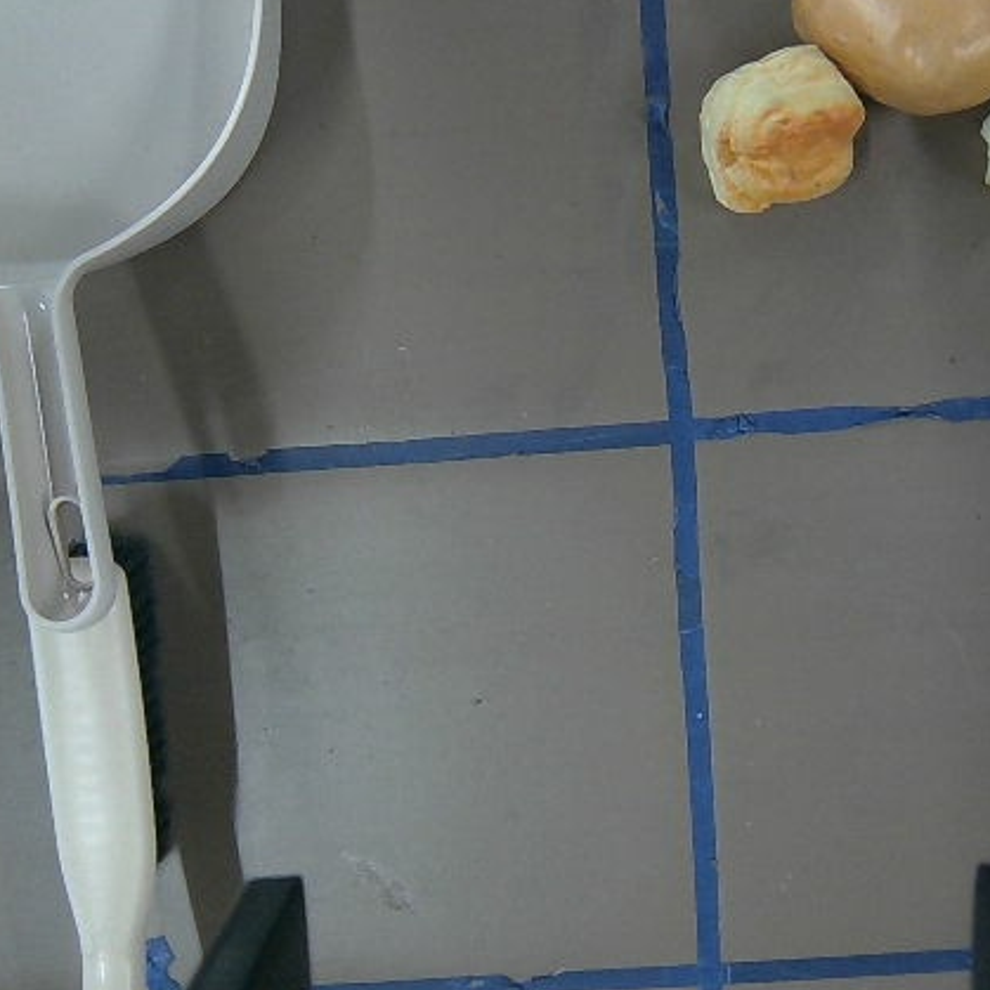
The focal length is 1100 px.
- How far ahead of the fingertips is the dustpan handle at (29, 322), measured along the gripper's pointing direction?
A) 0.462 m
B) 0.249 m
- B)
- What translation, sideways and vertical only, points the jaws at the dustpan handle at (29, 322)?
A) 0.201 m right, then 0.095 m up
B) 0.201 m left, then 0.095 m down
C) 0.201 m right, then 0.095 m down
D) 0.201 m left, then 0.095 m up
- D)
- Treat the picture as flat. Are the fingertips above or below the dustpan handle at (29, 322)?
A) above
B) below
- B)
